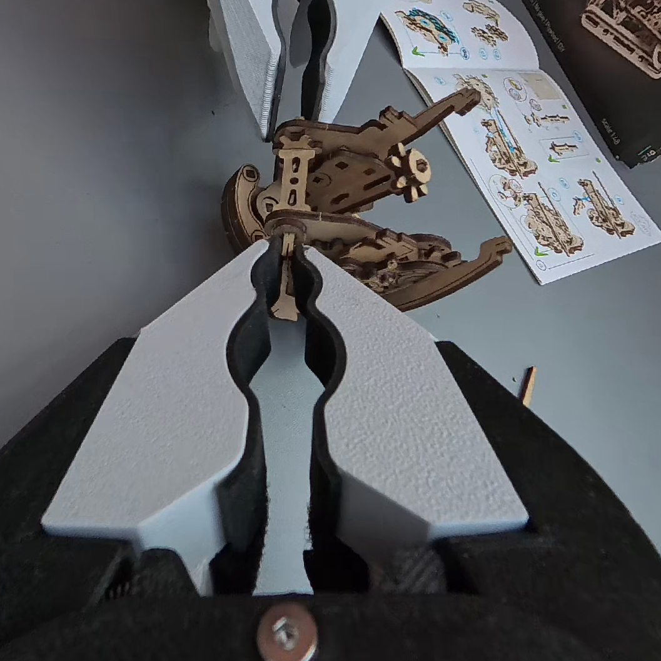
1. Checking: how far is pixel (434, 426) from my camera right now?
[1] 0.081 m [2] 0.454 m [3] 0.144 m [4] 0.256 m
1
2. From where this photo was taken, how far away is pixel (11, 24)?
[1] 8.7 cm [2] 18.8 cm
2
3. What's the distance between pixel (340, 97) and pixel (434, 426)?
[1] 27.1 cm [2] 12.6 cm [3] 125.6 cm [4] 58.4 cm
2
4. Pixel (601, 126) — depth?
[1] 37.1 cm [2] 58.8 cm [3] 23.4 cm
1
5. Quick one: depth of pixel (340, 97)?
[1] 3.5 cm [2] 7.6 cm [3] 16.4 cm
3
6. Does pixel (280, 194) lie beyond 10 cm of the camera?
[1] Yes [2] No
1
